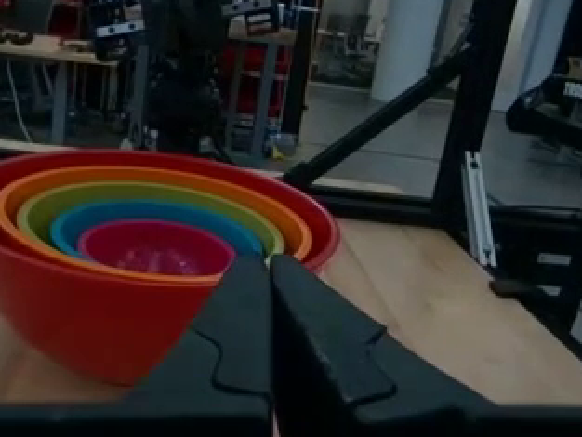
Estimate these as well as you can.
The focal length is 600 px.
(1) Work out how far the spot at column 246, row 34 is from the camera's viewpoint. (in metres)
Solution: 0.59m
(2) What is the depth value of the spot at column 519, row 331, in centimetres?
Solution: 59cm
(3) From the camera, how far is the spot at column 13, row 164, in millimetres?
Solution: 422mm
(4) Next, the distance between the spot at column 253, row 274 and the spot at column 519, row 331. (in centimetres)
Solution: 54cm
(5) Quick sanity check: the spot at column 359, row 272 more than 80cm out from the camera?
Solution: Nope
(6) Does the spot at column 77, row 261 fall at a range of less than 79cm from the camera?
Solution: Yep
